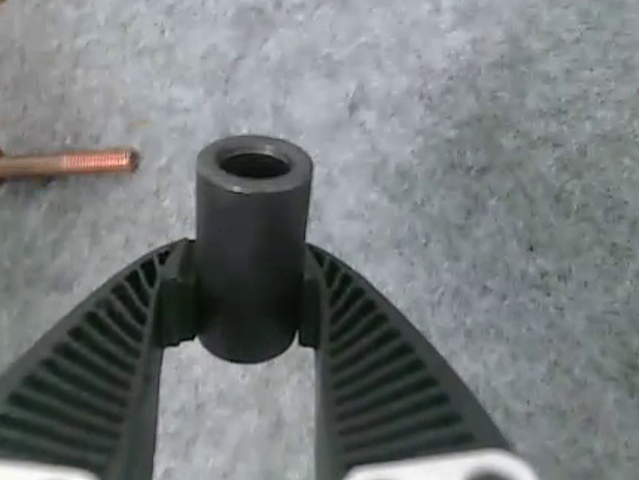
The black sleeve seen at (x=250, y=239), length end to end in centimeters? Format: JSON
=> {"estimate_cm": 4.2}
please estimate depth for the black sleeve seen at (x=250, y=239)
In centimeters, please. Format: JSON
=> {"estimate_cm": 11.2}
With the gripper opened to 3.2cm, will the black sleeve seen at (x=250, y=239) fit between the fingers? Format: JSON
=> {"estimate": true}
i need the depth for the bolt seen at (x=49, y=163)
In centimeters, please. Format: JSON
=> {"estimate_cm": 28.2}
